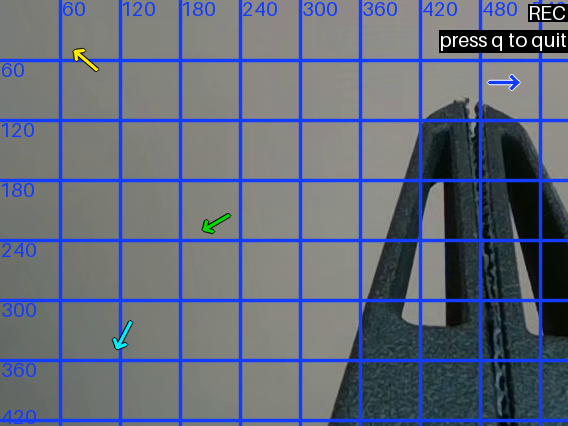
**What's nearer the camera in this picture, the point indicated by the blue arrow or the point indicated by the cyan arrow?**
the point indicated by the blue arrow

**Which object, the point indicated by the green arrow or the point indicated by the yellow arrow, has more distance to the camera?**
the point indicated by the green arrow

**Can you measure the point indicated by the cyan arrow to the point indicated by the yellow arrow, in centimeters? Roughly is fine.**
around 36 centimeters

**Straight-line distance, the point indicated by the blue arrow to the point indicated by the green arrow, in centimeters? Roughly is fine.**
around 31 centimeters

